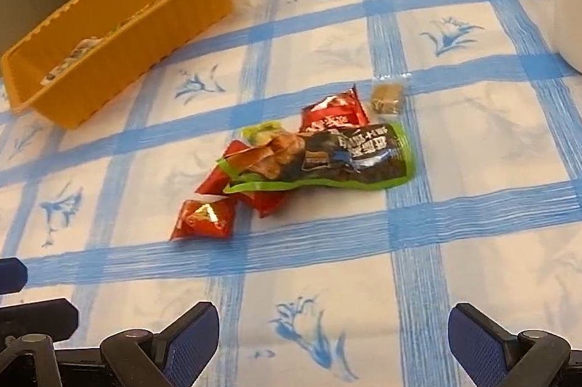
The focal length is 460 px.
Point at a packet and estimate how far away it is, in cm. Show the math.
Location: (364, 158)
Opposite edges: (218, 165), (411, 154)
Apparent size = √((411 − 218)² + (165 − 154)²) = 193 px
Physical size ≈ 11.3 cm
Distance = focal length × physical size / apparent size = 460 × 11.3 / 193 = 26.9 cm
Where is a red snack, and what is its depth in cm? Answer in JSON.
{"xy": [212, 219], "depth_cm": 27.0}
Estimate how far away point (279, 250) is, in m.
0.267
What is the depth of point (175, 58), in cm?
43.0
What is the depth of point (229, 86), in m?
0.376
